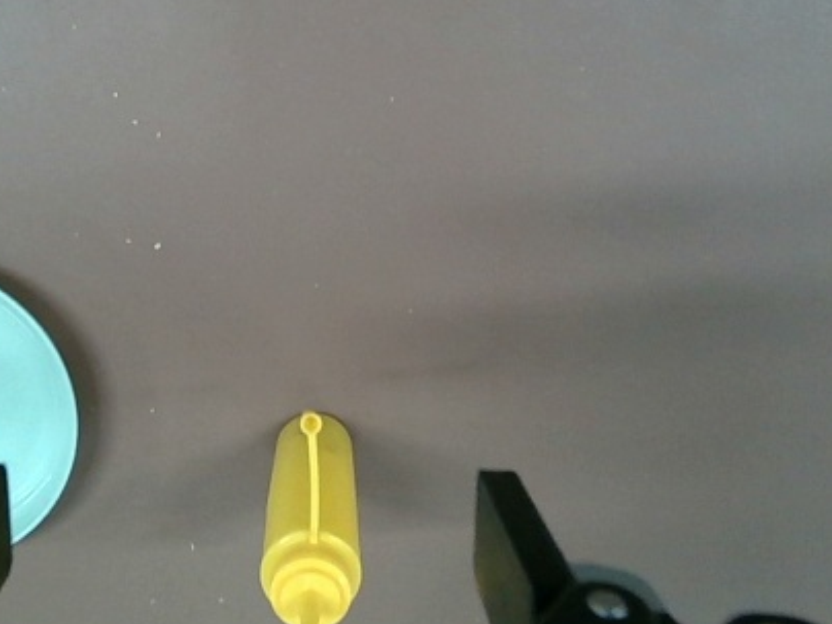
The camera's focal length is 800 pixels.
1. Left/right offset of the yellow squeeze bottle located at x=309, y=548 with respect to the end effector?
0.016 m right, more or less.
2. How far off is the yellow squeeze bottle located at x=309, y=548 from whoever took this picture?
Around 0.378 m.
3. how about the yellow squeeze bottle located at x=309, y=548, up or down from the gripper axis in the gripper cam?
The gripper should go down.
